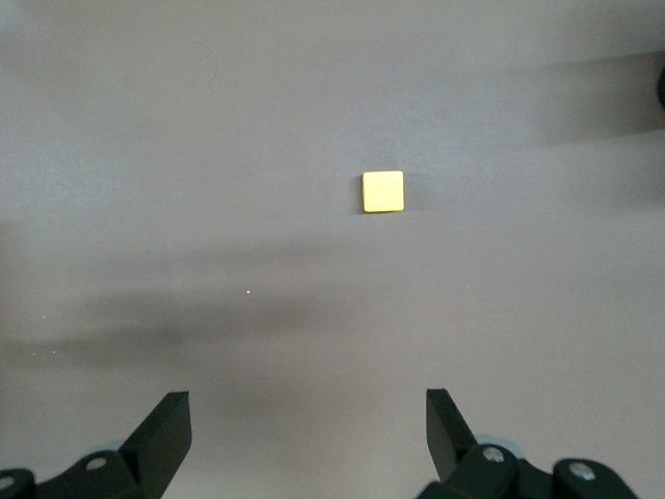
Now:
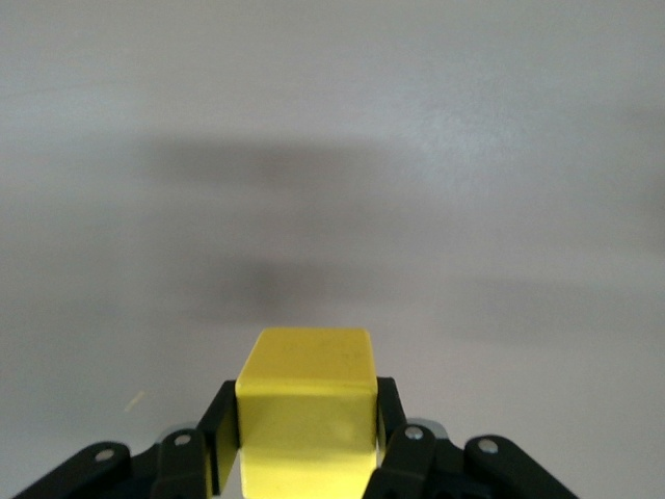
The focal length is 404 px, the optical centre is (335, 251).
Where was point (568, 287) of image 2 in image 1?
[504, 175]
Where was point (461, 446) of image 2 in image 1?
on the gripper
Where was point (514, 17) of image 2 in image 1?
[440, 29]
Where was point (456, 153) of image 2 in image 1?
[422, 106]
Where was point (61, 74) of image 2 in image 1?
[197, 97]
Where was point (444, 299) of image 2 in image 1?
[431, 194]
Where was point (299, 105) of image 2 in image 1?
[331, 94]
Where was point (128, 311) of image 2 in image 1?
[240, 234]
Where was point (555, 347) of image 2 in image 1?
[505, 215]
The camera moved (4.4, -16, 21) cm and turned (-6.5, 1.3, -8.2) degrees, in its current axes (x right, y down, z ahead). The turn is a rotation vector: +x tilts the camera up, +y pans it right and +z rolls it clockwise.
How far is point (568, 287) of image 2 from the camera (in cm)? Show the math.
Same point in image 1: (504, 175)
Lens distortion: small
Without the rotation = (504, 175) rotated by (6.5, -1.3, 8.2) degrees = (510, 152)
Disparity in y = 152 - 287 = -135 px
Pixels from centre = 152 - 251 = -99 px
Depth = (focal length × move down - pixels from centre × move ahead) / disparity = (404 × (-16) - (-99) × 21) / (-135) = (-6464 - (-2079)) / (-135) = -4385 / (-135) = 32.5 cm
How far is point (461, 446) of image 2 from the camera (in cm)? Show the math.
Same point in image 1: it moves with the camera, so can't triangulate
Depth by eye ≈ 36.4 cm
